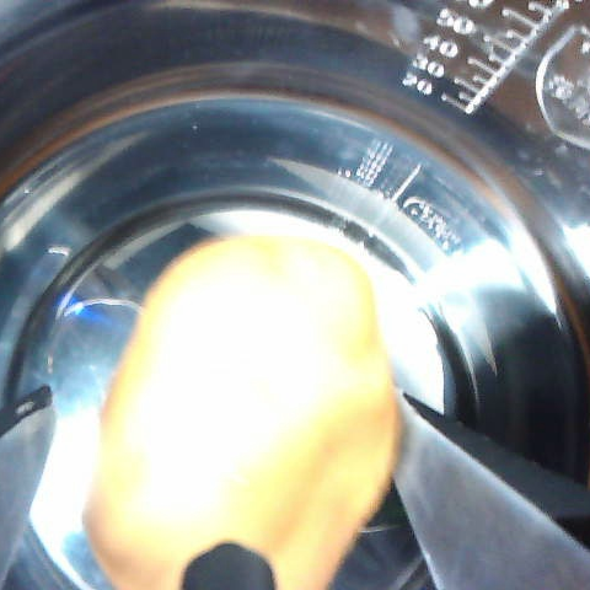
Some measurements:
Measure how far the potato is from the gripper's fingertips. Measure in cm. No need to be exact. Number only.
4

